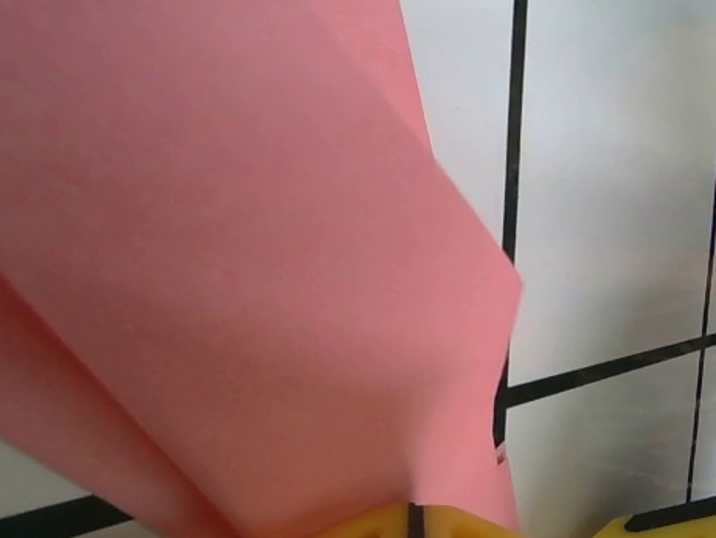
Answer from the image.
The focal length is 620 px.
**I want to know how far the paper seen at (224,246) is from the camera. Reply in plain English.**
Around 7.1 cm.

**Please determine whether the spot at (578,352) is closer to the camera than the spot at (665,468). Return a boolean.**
true

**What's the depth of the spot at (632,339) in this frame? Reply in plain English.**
14.3 cm or so.

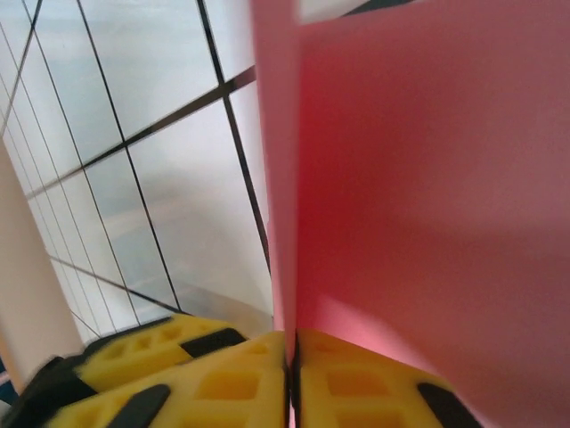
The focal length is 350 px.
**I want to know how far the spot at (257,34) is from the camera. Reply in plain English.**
Around 9.5 cm.

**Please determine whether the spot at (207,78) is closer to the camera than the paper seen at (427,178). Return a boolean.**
false

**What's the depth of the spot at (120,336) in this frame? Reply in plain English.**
14.9 cm or so.

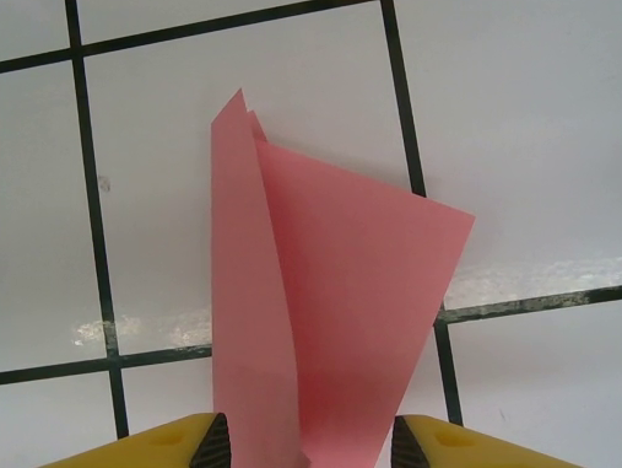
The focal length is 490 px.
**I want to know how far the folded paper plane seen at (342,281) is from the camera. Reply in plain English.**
Around 14.3 cm.

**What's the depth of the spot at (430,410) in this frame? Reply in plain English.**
13.9 cm or so.

